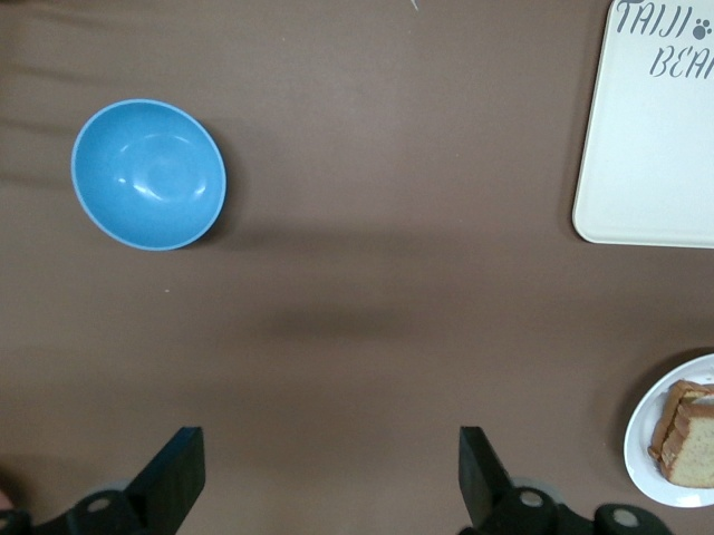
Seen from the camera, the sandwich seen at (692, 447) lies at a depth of 51.0 cm.
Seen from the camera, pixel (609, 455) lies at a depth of 56.9 cm.
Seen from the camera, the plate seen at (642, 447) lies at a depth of 55.4 cm.
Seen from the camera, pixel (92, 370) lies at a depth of 48.3 cm.
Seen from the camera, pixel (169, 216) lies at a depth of 43.3 cm.
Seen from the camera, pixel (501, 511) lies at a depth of 10.0 cm.
